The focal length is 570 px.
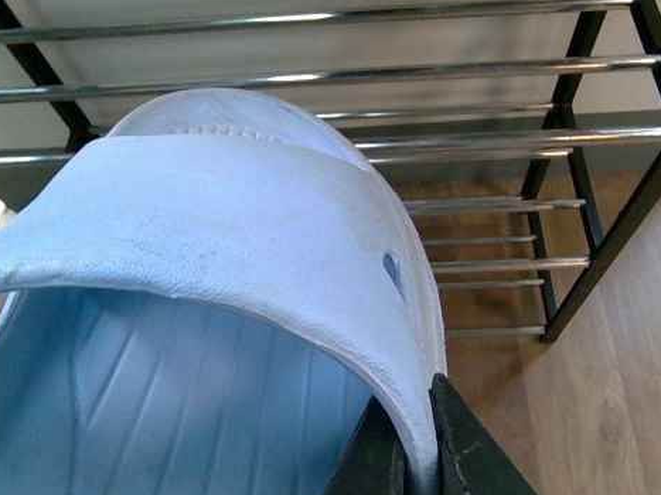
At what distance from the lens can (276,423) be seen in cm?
15.2

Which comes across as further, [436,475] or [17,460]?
[17,460]

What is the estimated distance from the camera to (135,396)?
15.5 cm

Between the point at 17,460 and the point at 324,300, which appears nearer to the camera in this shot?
the point at 324,300

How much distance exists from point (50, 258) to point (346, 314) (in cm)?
3.9

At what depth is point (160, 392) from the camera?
0.516ft

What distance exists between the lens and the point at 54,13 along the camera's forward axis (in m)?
0.518

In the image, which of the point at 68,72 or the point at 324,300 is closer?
the point at 324,300

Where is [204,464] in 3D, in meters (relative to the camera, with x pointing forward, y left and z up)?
(0.145, 0.032, -0.056)

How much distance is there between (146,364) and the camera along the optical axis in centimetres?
16.1

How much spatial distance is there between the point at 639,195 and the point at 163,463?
386mm

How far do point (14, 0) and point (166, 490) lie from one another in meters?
0.515

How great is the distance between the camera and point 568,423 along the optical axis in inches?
23.15

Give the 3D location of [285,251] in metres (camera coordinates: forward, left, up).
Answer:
(0.084, 0.007, -0.001)

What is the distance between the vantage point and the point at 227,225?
0.281 feet

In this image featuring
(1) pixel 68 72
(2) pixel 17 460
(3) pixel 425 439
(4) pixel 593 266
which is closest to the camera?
(3) pixel 425 439

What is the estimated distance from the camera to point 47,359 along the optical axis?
145 mm

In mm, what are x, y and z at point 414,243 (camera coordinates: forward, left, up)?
(128, -19, 1)

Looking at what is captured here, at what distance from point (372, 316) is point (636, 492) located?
604mm

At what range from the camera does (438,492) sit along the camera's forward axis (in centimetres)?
7.6

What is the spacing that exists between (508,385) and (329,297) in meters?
0.595

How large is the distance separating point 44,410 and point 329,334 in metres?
0.102

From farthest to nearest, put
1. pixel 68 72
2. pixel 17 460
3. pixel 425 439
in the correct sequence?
pixel 68 72 > pixel 17 460 > pixel 425 439
